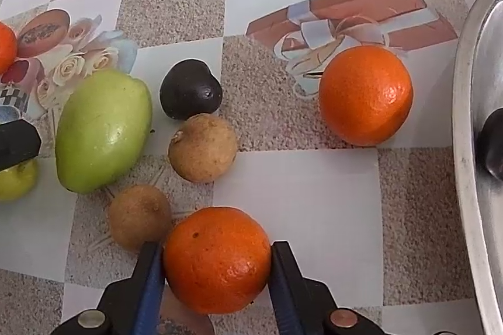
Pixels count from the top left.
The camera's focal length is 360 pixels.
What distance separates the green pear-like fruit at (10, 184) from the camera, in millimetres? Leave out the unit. 147
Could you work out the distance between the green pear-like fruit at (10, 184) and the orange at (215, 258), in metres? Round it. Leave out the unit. 0.11
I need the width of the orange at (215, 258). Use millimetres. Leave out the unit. 32
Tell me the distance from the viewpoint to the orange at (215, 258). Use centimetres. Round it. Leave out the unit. 9
